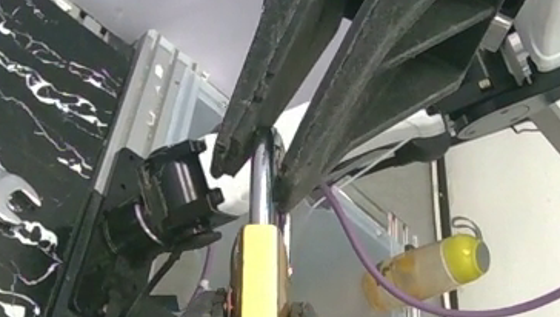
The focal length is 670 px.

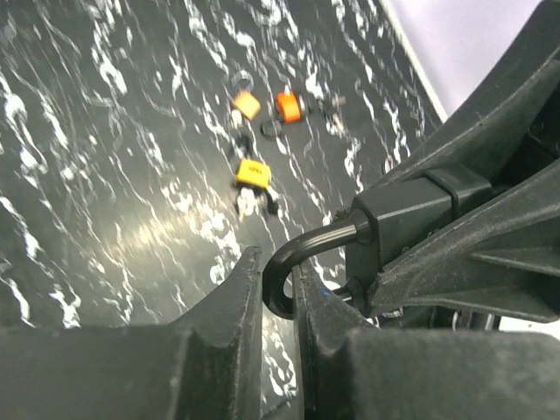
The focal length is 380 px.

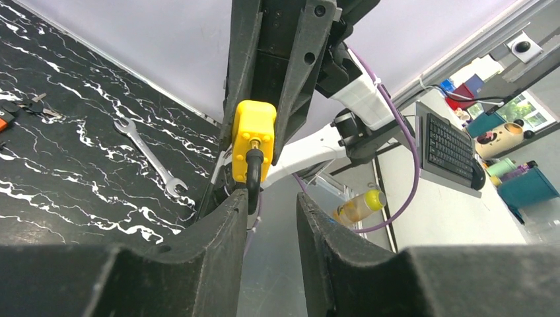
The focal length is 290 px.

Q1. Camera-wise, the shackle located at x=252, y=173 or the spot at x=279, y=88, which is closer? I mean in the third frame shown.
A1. shackle located at x=252, y=173

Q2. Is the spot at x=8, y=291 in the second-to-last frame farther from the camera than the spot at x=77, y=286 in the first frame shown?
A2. no

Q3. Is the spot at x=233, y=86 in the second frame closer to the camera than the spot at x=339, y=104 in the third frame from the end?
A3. no

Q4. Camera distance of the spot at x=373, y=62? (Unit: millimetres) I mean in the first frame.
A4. 145

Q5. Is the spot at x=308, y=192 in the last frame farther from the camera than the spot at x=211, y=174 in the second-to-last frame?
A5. yes

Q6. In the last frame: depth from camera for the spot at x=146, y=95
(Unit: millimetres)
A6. 723

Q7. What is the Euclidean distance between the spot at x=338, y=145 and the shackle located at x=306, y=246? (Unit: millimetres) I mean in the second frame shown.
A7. 539

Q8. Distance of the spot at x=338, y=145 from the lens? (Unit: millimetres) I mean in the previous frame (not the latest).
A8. 647

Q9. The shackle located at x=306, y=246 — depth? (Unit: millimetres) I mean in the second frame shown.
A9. 131

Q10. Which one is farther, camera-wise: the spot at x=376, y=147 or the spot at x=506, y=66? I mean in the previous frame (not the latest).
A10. spot at x=376, y=147

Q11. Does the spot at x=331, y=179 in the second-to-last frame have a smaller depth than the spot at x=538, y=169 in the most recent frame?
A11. yes

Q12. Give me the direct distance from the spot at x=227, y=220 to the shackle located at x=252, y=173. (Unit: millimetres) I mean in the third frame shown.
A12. 61

